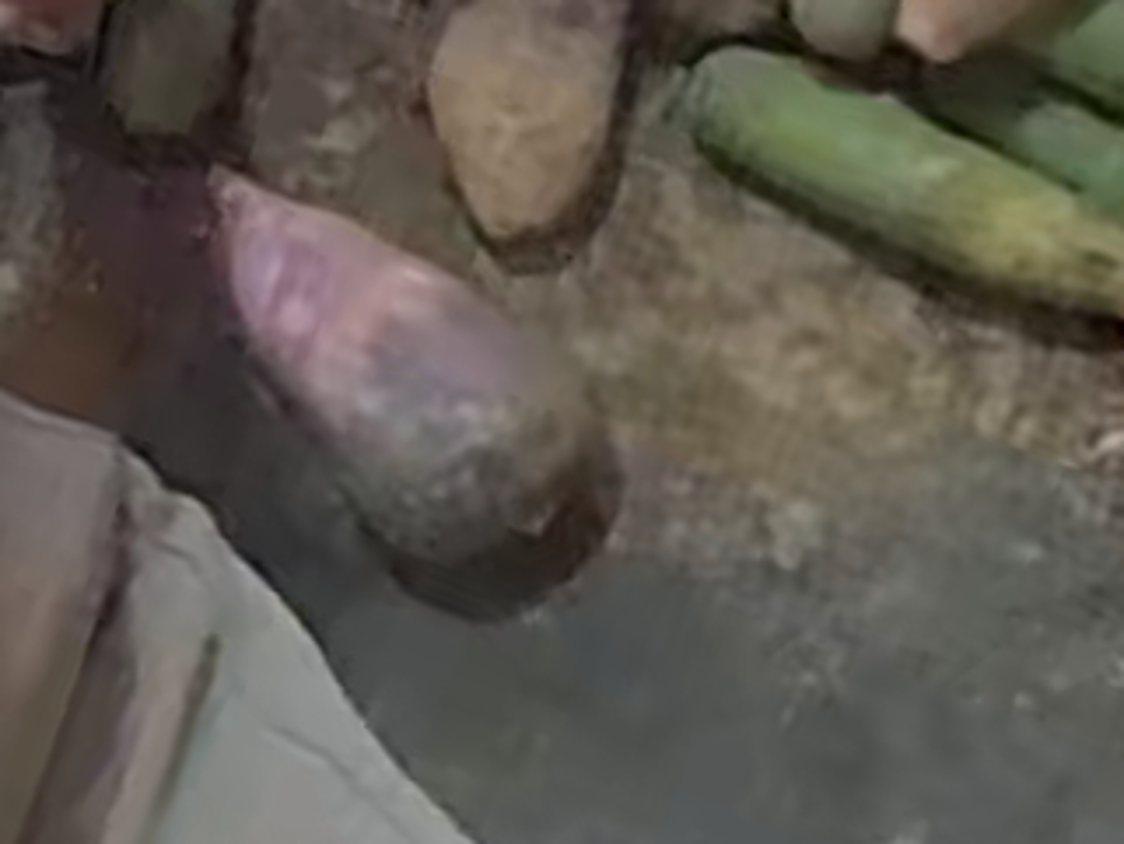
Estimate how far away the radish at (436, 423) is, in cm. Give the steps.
Opposite edges: (225, 173), (534, 604)
True size ≈ 18.8 cm
Size in the image = √((534 − 225)² + (604 − 173)²) = 530 px
Focal length ≈ 2370 px
Distance from the camera = focal length × true size ÷ size in the image = 2370 × 18.8 ÷ 530 = 84.1 cm
